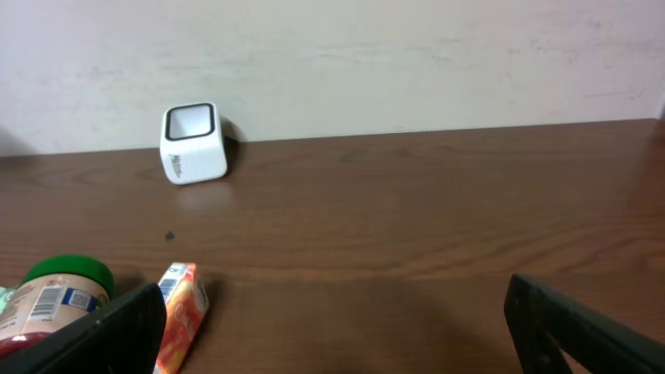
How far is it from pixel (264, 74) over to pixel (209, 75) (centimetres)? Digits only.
9.1

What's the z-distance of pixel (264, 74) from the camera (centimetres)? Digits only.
54.2

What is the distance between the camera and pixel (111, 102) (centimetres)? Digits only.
57.5

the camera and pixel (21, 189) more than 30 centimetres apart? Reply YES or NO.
YES

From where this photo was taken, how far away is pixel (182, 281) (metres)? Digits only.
0.259

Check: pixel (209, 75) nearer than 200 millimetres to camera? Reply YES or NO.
NO

